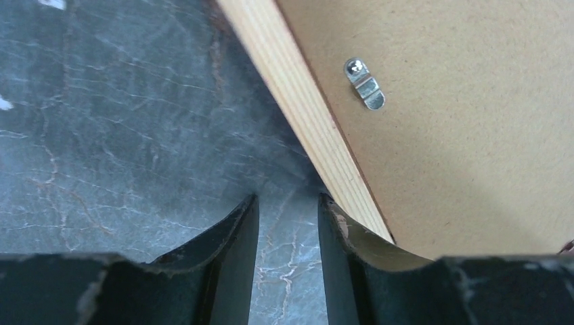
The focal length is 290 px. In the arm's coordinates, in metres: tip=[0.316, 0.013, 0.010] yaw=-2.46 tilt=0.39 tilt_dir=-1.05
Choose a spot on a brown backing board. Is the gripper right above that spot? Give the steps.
Brown backing board: at (463, 152)
Spot straight below the gripper: (287, 197)
Gap right in the picture ≈ 0.091 m
Gap up in the picture ≈ 0.020 m
Picture right, in the arm's axes = (cos(yaw), sin(yaw)) = (cos(-2.46), sin(-2.46)) = (-0.777, -0.630)
Picture up, in the arm's axes = (-sin(yaw), cos(yaw)) = (0.630, -0.777)
Move = gap right × picture right + gap up × picture up = 0.091 × (-0.777, -0.630) + 0.020 × (0.630, -0.777) = (-0.058, -0.073) m
Target = tip + move = (0.316, 0.013) + (-0.058, -0.073) = (0.258, -0.060) m
Distance to move = √((-0.058)² + (-0.073)²) = 0.093 m
Lined up (within 0.02 m)? 0.093 ≥ 0.02, so no
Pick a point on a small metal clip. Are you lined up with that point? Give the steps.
Small metal clip: at (361, 79)
Spot straight below the gripper: (287, 197)
Gap right in the picture ≈ 0.032 m
Gap up in the picture ≈ 0.059 m
Picture right, in the arm's axes = (cos(yaw), sin(yaw)) = (cos(-2.46), sin(-2.46)) = (-0.777, -0.630)
Picture up, in the arm's axes = (-sin(yaw), cos(yaw)) = (0.630, -0.777)
Move = gap right × picture right + gap up × picture up = 0.032 × (-0.777, -0.630) + 0.059 × (0.630, -0.777) = (0.012, -0.066) m
Target = tip + move = (0.316, 0.013) + (0.012, -0.066) = (0.328, -0.053) m
Distance to move = √(0.012² + (-0.066)²) = 0.067 m
Lined up (within 0.02 m)? 0.067 ≥ 0.02, so no
